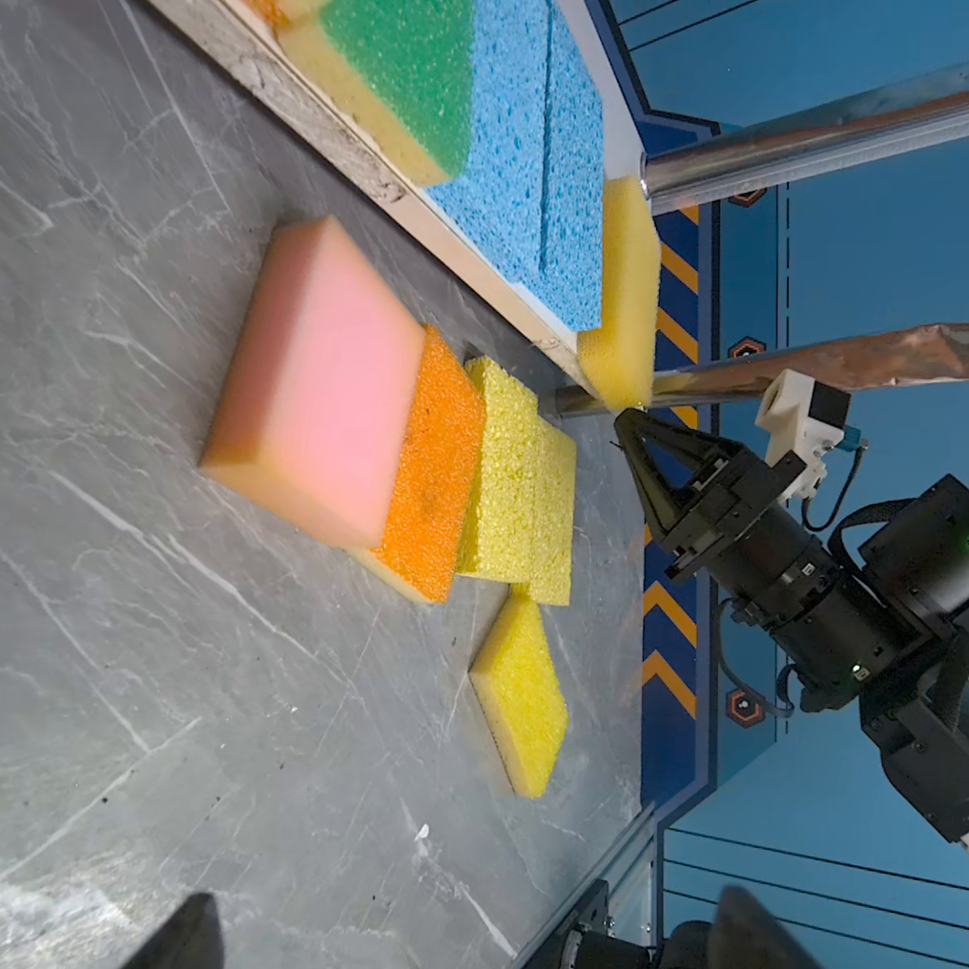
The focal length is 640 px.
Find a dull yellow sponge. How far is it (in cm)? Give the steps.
Location: (496, 534)
Opposite edges: (496, 581), (505, 372)
Apparent size = sqrt((505 - 496)^2 + (581 - 372)^2) = 209 px
Actual size: about 12.2 cm
Distance from the camera = focal length * actual size / apparent size = 640 * 12.2 / 209 = 37.4 cm
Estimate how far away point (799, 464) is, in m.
0.360
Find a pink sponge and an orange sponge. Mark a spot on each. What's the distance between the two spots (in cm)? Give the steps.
Pink sponge: at (305, 443), depth: about 22.9 cm
Orange sponge: at (413, 562), depth: about 30.7 cm
Difference across the image: about 5.1 cm
Depth difference = 30.7 - 22.9 = 7.8 cm
Total distance = sqrt(difference across the image^2 + depth difference^2) = sqrt(5.1^2 + 7.8^2) = 9.3 cm
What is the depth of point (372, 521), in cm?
26.2
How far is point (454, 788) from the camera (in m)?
0.380
